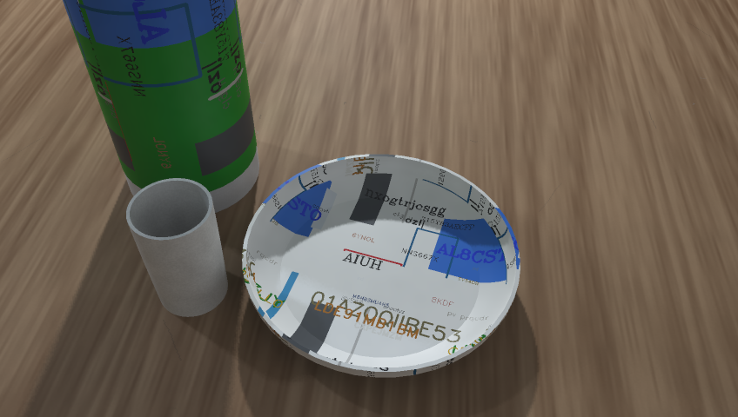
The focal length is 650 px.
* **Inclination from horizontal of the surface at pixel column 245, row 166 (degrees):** 89°
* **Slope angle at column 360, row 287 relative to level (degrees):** 0°
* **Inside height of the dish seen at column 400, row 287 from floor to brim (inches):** 0.6 in
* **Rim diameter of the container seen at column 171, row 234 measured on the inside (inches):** 1.2 in
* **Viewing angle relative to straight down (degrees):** 43°
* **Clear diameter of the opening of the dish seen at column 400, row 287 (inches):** 4.5 in
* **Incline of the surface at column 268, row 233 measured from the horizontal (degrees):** 42°
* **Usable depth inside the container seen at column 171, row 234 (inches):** 2.0 in
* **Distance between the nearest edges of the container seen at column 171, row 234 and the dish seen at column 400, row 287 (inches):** 0.3 in
